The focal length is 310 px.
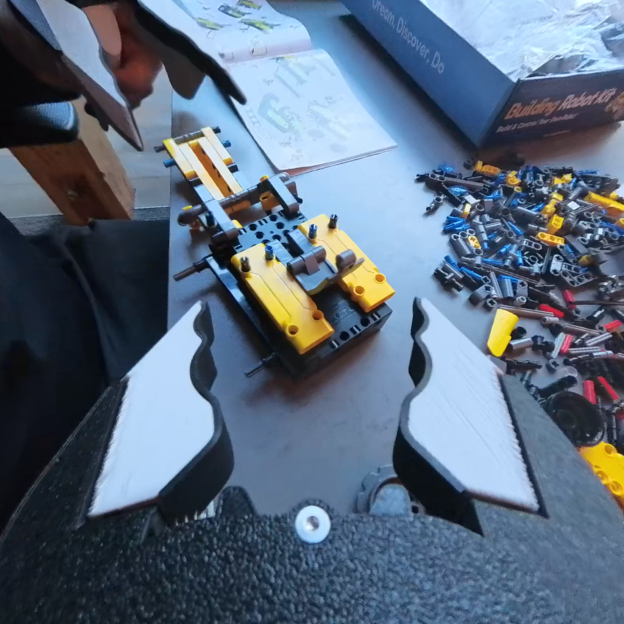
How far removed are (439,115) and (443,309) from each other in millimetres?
246

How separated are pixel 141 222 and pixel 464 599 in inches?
16.42

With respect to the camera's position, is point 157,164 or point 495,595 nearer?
point 495,595

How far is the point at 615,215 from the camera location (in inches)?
11.02

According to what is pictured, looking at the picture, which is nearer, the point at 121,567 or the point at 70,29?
the point at 121,567

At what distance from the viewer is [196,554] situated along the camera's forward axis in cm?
4.6

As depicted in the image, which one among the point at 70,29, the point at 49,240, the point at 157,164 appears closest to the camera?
the point at 70,29

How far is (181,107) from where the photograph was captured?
31.1 cm

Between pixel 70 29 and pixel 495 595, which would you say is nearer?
pixel 495 595

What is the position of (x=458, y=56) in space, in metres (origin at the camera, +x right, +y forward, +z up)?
(0.136, 0.296, 0.235)

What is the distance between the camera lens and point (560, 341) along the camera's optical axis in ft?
0.677

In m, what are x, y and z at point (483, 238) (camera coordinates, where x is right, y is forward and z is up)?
(0.137, 0.245, 0.057)

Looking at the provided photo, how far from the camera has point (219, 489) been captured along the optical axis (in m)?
0.070

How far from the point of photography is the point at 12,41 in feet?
0.839

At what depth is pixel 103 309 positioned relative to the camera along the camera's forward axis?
0.287 m

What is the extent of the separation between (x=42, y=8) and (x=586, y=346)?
42.3 cm

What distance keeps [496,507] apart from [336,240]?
0.165 m

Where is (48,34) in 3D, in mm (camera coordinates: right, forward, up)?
(-167, 207, 175)

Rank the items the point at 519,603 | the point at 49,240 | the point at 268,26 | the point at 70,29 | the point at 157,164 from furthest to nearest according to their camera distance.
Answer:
the point at 157,164
the point at 268,26
the point at 49,240
the point at 70,29
the point at 519,603

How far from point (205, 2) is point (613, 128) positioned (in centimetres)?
51.8

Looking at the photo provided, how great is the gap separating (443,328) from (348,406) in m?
0.088

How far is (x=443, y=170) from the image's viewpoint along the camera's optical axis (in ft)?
0.947

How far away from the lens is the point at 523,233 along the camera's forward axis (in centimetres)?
25.9
